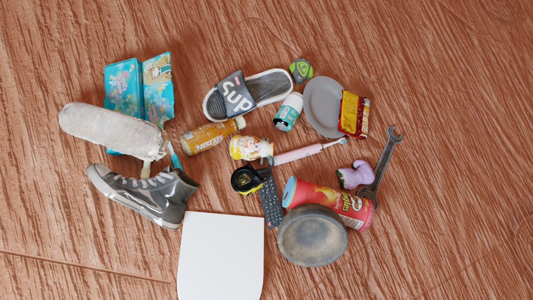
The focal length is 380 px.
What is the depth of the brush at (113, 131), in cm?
84.3
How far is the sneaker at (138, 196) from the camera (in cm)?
84.2
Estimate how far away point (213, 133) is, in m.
0.92
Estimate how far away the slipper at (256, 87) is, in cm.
100.3
